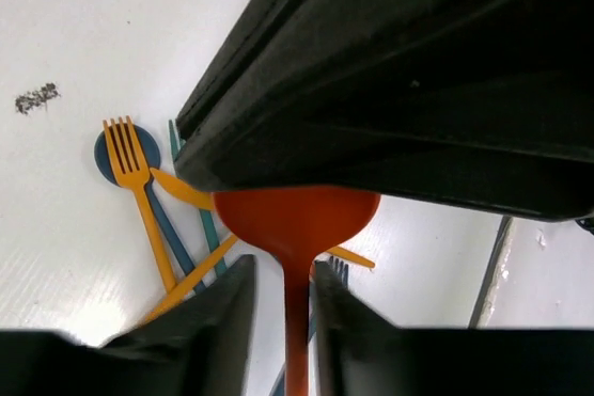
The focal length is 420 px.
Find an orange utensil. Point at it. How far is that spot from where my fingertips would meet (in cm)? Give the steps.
Where the fingertips would meet: at (282, 268), depth ≈ 14.9 cm
Orange utensil: at (126, 158), depth ≈ 28.6 cm
Ahead = object depth - fingertip depth = 28.6 - 14.9 = 13.7 cm
Right of the fingertips ≈ -11.2 cm
Down from the fingertips ≈ -6.0 cm
Total distance = sqrt(ahead^2 + right^2 + down^2) = sqrt(13.7^2 + (-11.2)^2 + (-6.0)^2) = 18.7 cm
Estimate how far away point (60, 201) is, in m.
0.276
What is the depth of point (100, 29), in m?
0.301
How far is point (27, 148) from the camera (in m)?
0.274
